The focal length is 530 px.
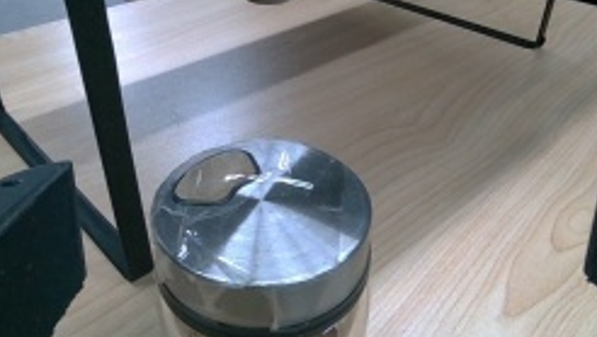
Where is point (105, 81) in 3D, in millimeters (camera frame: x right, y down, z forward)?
(-85, -39, 228)

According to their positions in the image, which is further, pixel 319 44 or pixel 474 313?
pixel 319 44

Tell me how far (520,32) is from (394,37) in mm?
148

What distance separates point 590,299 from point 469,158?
0.128 metres

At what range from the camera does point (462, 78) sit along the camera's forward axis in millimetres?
479

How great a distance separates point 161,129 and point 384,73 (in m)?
0.214

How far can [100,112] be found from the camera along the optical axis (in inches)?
9.21

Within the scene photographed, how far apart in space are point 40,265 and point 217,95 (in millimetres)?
365

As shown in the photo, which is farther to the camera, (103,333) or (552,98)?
(552,98)

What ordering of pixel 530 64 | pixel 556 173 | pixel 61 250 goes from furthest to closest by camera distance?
pixel 530 64 → pixel 556 173 → pixel 61 250

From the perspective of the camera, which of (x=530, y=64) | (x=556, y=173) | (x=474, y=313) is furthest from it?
(x=530, y=64)

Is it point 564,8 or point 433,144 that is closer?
point 433,144

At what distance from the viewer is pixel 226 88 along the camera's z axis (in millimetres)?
446

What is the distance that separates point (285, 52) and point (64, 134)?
0.225 metres

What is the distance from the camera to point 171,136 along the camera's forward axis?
1.226 ft

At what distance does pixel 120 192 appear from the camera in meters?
0.256

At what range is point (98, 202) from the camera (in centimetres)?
33.4

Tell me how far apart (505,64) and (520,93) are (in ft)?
0.220

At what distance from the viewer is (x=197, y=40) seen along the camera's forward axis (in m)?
0.540

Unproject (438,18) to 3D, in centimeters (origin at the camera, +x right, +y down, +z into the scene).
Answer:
(16.4, -17.9, 62.4)

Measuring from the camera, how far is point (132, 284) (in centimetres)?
28.3

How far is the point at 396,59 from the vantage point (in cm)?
51.5

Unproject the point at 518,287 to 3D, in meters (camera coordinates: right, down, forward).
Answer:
(0.109, 0.059, 0.270)
